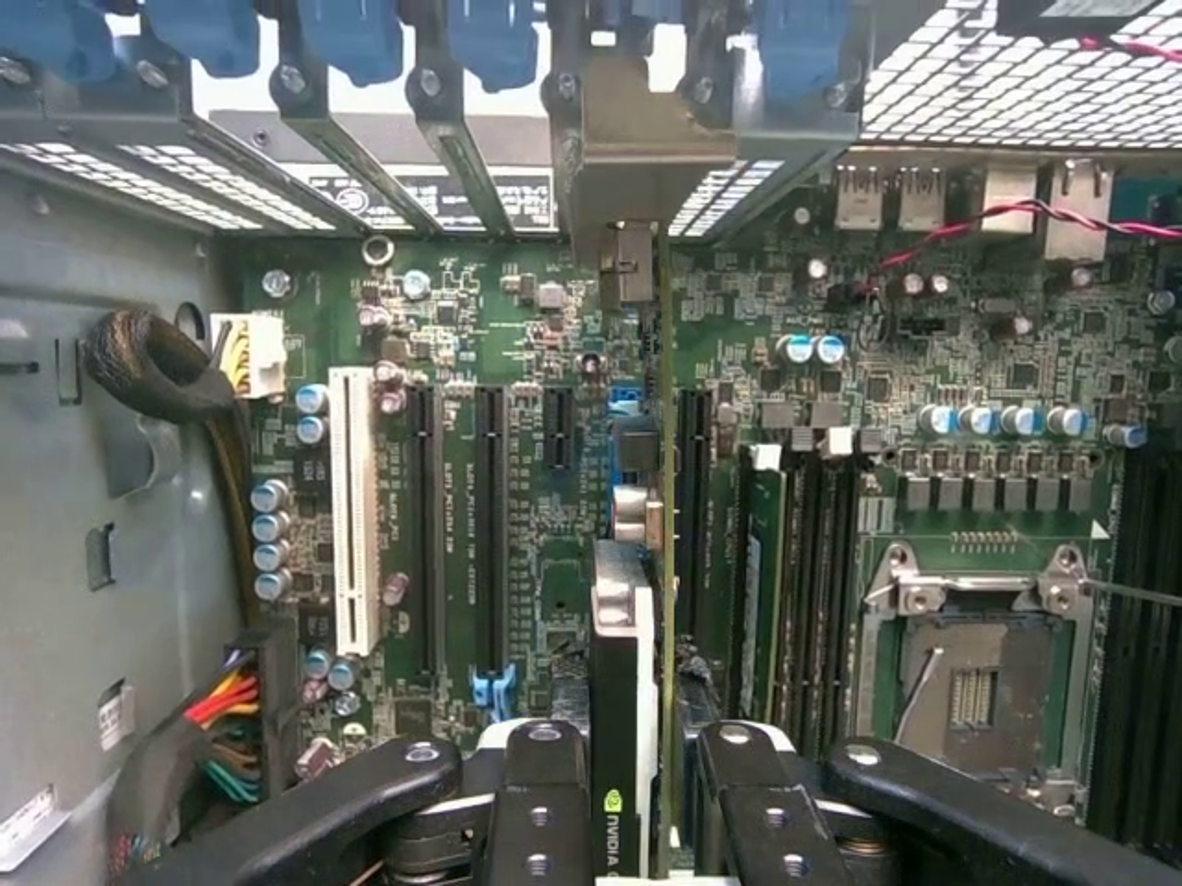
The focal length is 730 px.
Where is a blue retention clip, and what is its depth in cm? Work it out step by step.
Pixel: (353, 37)
Opposite edges: (307, 43), (401, 43)
Apparent size = 401 - 307 = 94 px
Physical size ≈ 1.2 cm
Depth = focal length * physical size / apparent size = 730 * 1.2 / 94 = 9.3 cm
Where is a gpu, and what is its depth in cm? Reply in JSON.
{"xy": [627, 637], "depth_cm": 12.3}
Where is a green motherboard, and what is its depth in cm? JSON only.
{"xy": [501, 370], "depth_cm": 22.1}
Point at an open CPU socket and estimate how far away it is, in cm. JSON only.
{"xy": [970, 674], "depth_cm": 23.5}
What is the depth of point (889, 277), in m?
0.217
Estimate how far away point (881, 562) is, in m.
0.230
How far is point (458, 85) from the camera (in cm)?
10.7
